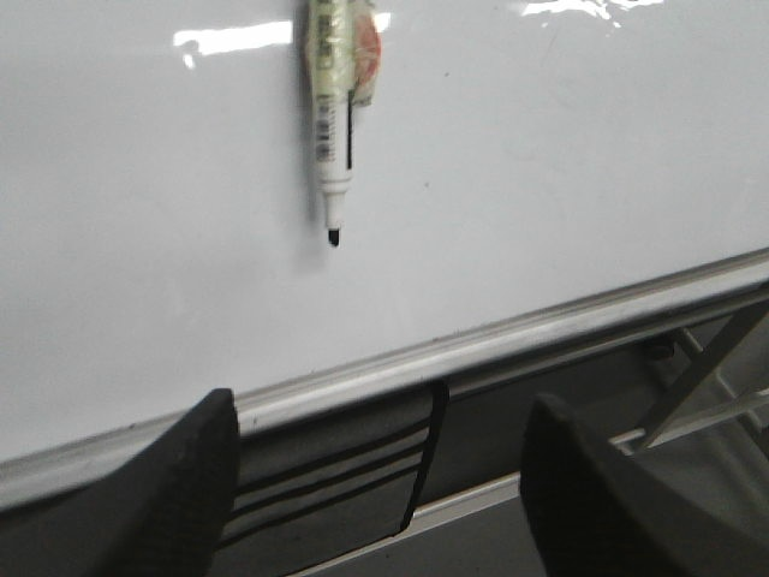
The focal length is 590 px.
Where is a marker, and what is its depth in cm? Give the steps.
Location: (332, 30)
Edges: (314, 123), (351, 122)
Apparent span = √((351 - 314)² + (123 - 122)²) = 37 px
True span ≈ 1.4 cm
Depth = focal length × true span / apparent span = 590 × 1.4 / 37 = 22.3 cm
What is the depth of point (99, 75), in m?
0.21
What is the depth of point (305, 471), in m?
0.40
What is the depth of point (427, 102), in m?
0.25
